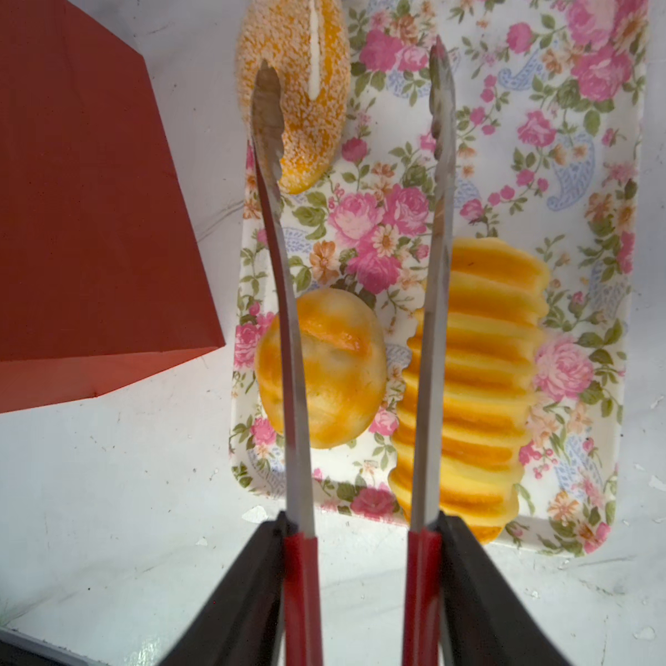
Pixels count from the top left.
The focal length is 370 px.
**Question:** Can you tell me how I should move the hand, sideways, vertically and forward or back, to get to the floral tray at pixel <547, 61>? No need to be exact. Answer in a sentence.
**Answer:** Travel 103 mm to the right, 118 mm up and 185 mm forward.

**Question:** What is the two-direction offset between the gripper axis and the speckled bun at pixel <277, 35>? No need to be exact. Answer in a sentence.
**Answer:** Aligning the claw with the speckled bun at pixel <277, 35> in the gripper frame takes 42 mm to the left and 126 mm up.

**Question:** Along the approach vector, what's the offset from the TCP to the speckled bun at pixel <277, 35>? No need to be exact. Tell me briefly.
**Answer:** Approximately 166 mm.

